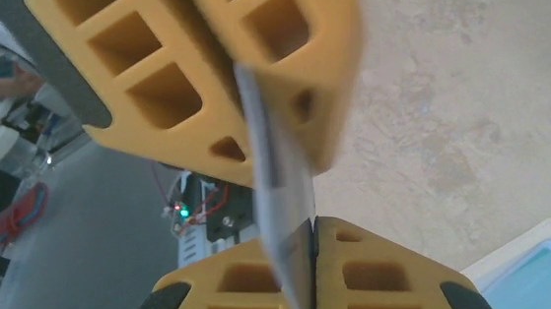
The teal credit card — depth?
(A) 0.263 m (B) 0.501 m

A

The teal credit card is on the left or the right of the end effector?
(A) left (B) right

B

How much up-down offset separates the teal credit card from the TCP's approach line in the tool frame?
(A) down by 0.166 m (B) up by 0.166 m

A

